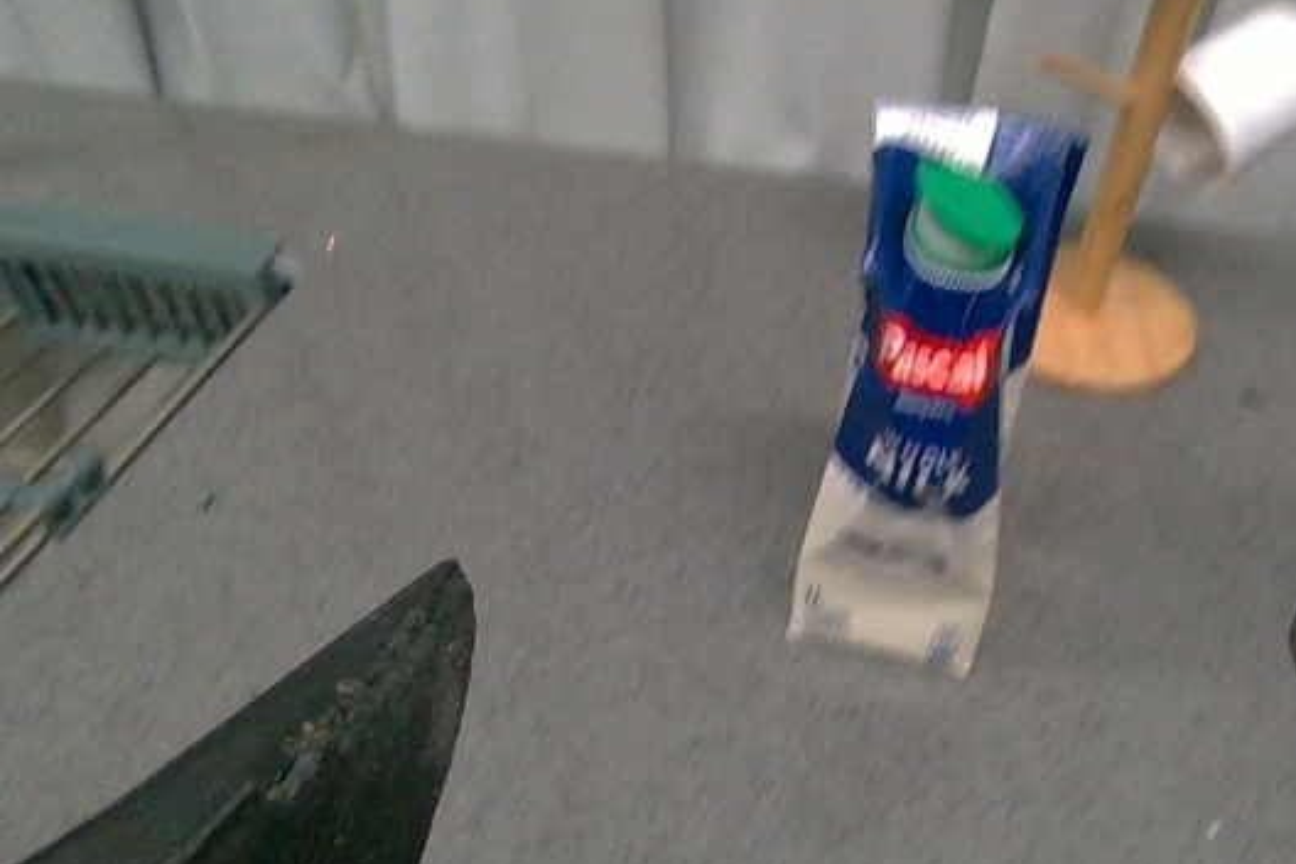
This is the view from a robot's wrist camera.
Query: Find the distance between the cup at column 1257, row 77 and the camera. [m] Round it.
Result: 0.46 m
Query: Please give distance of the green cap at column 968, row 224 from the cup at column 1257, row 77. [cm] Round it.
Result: 28 cm
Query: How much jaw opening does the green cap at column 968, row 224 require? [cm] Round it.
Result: 3 cm
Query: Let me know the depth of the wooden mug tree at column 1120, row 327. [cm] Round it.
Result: 55 cm
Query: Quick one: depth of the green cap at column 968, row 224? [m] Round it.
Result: 0.27 m
